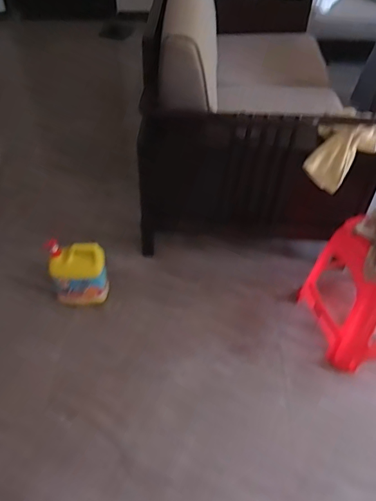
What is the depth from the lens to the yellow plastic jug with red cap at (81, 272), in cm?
162.8
